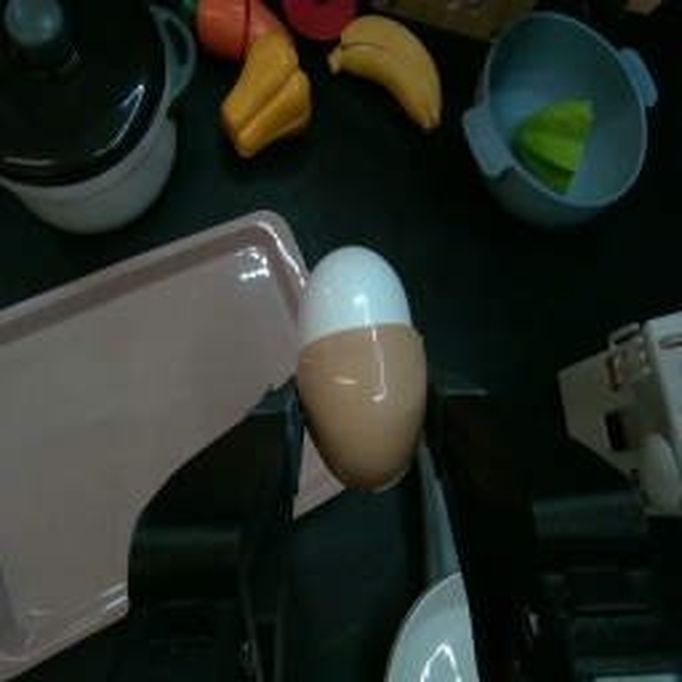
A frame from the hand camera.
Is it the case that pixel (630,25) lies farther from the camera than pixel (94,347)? Yes
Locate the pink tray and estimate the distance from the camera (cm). (150,360), 25.3 centimeters
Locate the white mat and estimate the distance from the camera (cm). Not in the image
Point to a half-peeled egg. (363,366)
